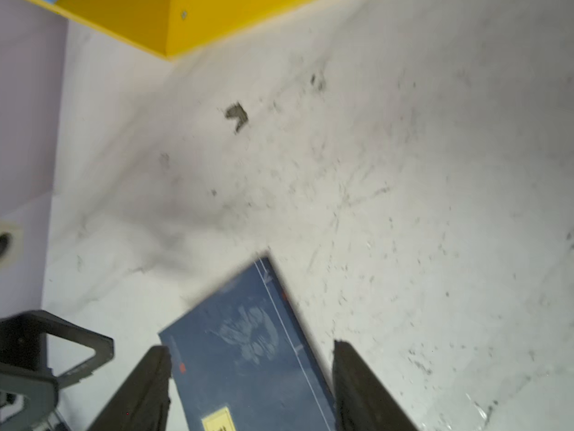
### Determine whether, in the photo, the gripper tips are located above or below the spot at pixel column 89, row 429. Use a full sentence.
The gripper tips appear above the spot at pixel column 89, row 429 in the photo.

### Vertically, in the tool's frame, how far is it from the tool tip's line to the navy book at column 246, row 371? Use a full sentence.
In the tool frame, the up-or-down offset from the tool line to the navy book at column 246, row 371 is 14.5 cm down.

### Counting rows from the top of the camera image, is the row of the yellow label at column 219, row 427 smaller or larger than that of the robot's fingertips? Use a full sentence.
The row number is larger for the yellow label at column 219, row 427.

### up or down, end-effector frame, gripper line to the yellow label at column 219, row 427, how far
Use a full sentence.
In the gripper's own frame, the yellow label at column 219, row 427's up/down displacement from the approach line is 18.7 cm down.

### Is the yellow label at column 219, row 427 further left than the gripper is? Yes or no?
Yes.

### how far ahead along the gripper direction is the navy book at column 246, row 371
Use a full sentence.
The gripper's remaining advance to be level with the navy book at column 246, row 371 is 9.2 cm.

